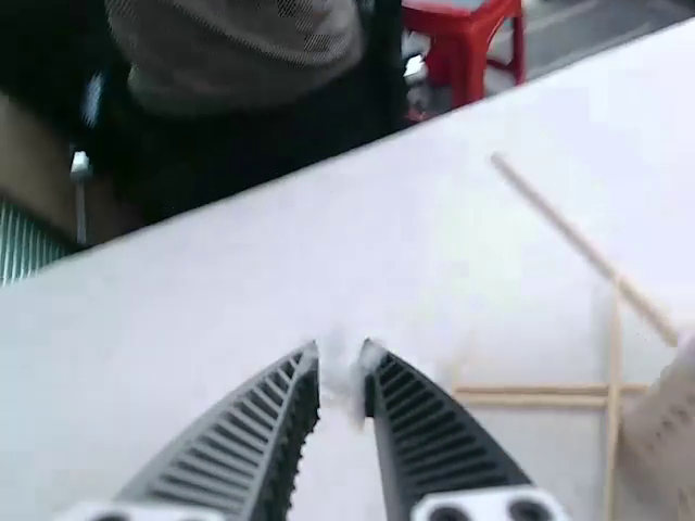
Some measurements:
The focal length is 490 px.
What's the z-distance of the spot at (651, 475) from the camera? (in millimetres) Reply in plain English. Relative to the camera, the spot at (651, 475) sits at a depth of 249 mm.
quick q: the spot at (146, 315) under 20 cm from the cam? No.
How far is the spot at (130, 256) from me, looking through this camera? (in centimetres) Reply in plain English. The spot at (130, 256) has a depth from the camera of 41.8 cm.
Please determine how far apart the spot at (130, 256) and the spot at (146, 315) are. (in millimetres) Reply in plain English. The vector from the spot at (130, 256) to the spot at (146, 315) has a length of 68 mm.
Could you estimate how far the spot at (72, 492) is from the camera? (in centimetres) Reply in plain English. The spot at (72, 492) lies at roughly 30.4 cm from the camera.
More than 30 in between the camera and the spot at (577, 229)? No.
